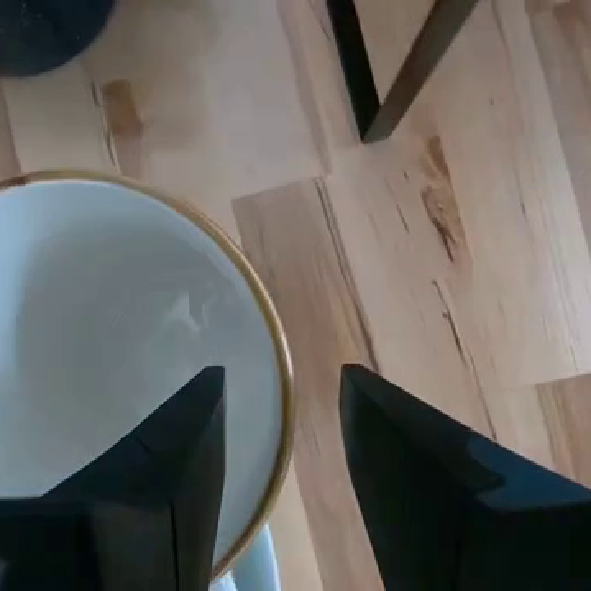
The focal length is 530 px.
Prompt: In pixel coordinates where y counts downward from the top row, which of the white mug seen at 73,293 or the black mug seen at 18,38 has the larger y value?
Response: The white mug

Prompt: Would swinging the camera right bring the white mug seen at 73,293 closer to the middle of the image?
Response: No

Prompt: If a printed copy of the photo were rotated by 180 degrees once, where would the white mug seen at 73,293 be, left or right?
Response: Right

